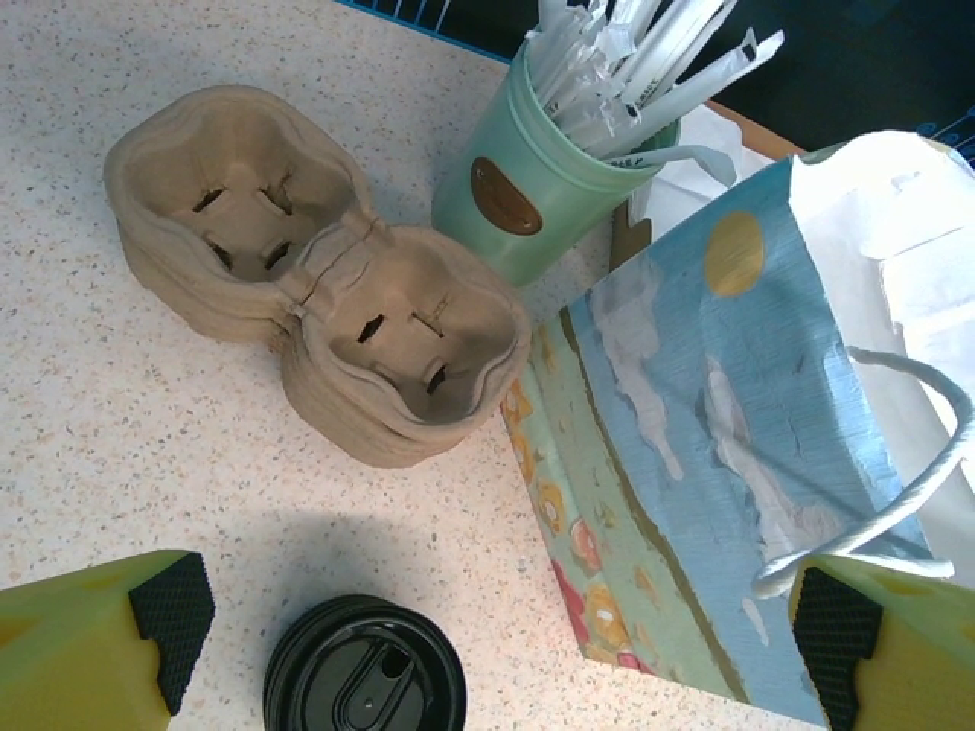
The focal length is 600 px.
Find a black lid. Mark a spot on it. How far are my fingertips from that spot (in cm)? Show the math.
Where the fingertips would meet: pixel (495, 582), depth ~ 9.3 cm
Black lid: pixel (363, 663), depth ~ 29.8 cm
Forward = object depth - fingertip depth = 29.8 - 9.3 = 20.5 cm
Right of the fingertips ~ -6.4 cm
Down from the fingertips ~ 11.7 cm
Distance = sqrt(forward**2 + right**2 + down**2) = sqrt(20.5**2 + (-6.4)**2 + 11.7**2) = 24.5 cm
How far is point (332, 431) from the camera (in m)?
0.315
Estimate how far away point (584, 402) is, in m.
0.320
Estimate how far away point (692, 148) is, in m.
0.314
